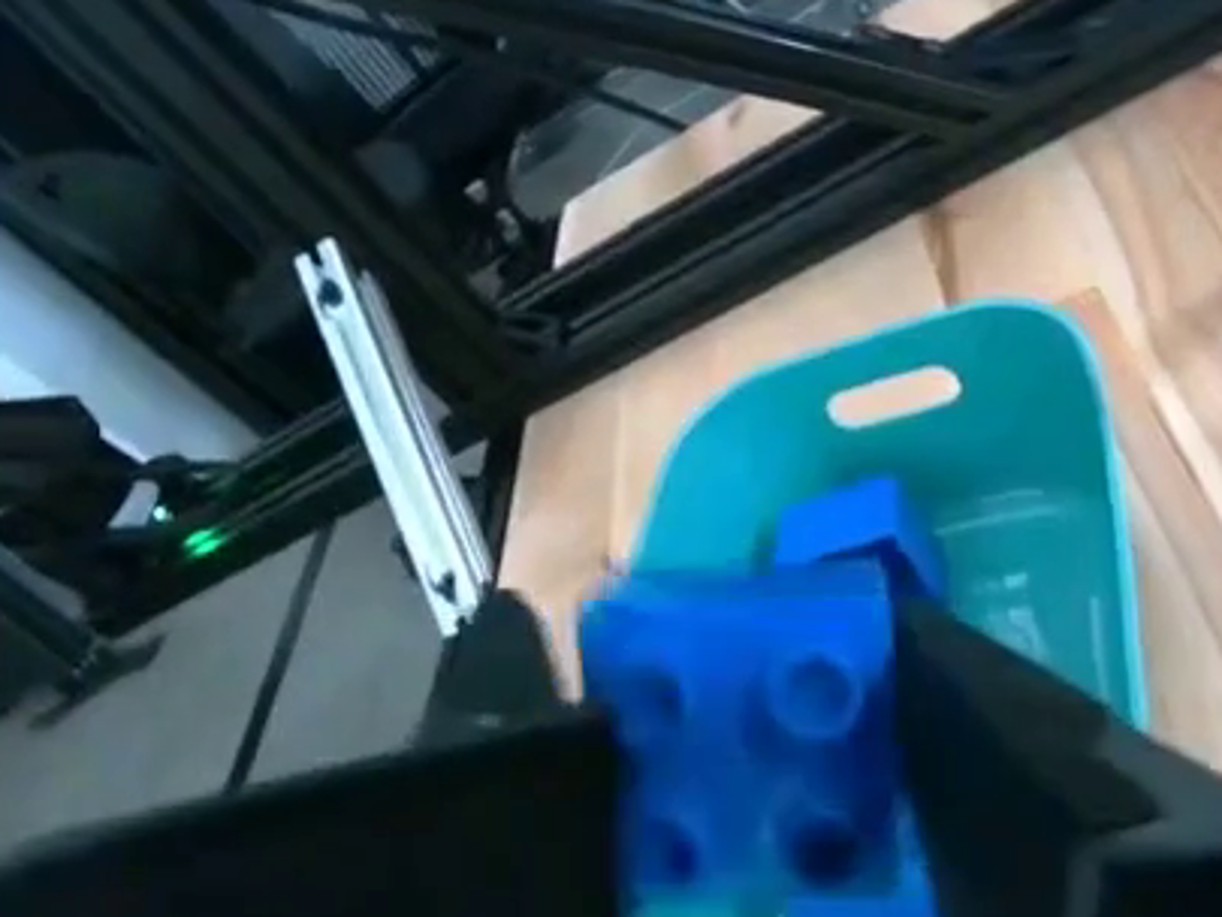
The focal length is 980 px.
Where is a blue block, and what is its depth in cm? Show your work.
Location: (737, 662)
Opposite edges: (732, 576), (754, 889)
Size in the image = √((754 - 732)² + (889 - 576)²) = 314 px
Physical size ≈ 3.1 cm
Distance from the camera = focal length × physical size / size in the image = 980 × 3.1 / 314 = 9.7 cm
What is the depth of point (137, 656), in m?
2.588
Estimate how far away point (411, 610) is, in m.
1.976
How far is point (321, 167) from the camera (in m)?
0.349
